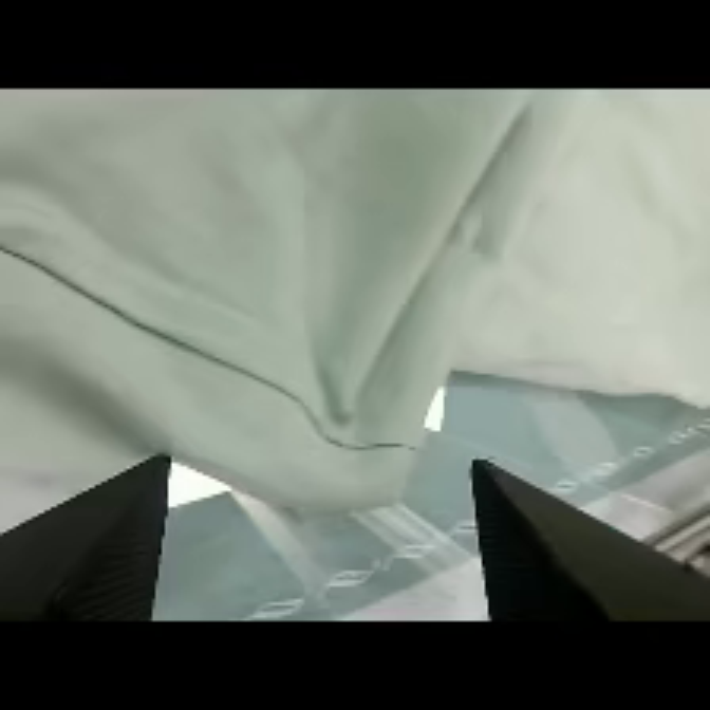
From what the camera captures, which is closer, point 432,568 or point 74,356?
point 74,356

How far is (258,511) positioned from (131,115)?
14.1 centimetres

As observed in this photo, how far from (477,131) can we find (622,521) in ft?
0.90

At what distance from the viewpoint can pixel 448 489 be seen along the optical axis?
1.093 feet

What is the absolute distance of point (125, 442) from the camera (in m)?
0.23

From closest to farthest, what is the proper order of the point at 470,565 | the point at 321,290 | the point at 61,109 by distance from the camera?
the point at 61,109, the point at 321,290, the point at 470,565

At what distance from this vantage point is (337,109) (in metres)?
0.23

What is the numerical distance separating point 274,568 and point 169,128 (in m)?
0.16

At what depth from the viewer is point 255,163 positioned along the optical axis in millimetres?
224

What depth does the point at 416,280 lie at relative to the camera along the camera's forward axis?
0.28m

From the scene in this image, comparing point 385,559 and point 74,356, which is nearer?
point 74,356

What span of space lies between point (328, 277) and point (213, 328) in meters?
0.04

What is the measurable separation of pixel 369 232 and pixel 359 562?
137mm

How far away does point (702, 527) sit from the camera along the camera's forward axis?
514mm

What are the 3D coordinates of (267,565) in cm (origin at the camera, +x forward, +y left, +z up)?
(28.2, 2.3, -7.4)

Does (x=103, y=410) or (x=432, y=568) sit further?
(x=432, y=568)

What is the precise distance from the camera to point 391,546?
323 mm

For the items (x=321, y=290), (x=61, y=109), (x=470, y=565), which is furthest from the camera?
(x=470, y=565)

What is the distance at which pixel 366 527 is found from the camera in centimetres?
30.9

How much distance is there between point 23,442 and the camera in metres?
0.21

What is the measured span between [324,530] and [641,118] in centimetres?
22.1

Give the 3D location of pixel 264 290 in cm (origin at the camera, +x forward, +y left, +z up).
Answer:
(24.0, 2.1, 2.4)

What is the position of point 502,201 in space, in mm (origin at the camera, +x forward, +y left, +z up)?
(291, -66, 64)
